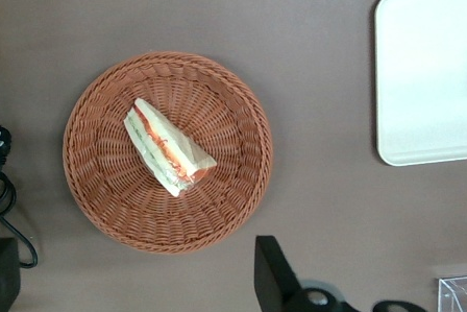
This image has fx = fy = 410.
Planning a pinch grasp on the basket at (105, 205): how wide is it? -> about 0.294 metres
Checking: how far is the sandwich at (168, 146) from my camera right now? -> about 0.527 metres
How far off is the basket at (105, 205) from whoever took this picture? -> about 0.604 metres
